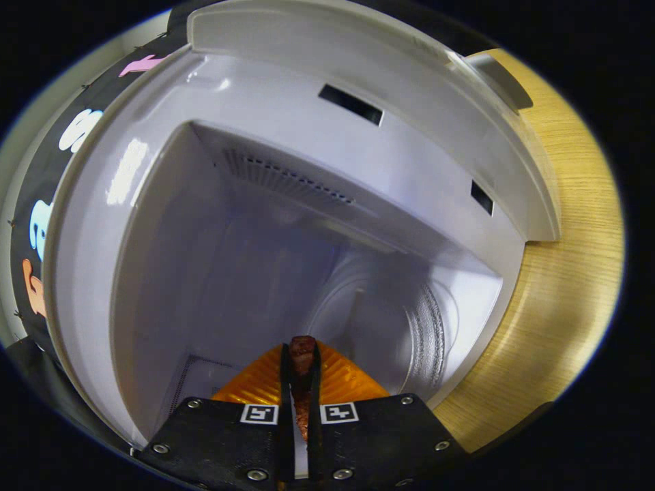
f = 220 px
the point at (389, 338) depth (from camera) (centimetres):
16.1
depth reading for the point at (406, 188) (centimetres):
7.2
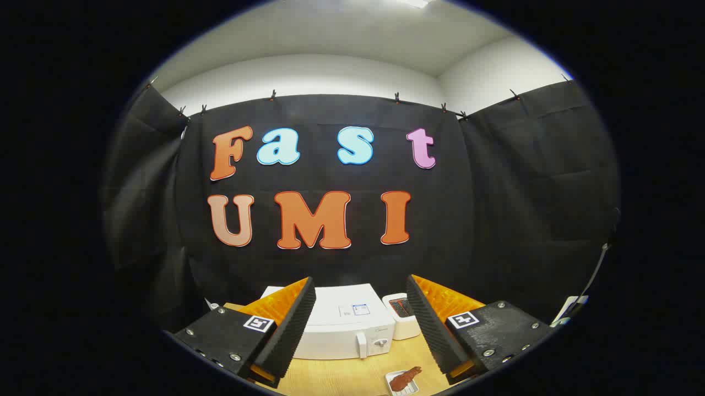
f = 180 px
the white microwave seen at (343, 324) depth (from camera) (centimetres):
36.3
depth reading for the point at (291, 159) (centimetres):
78.5
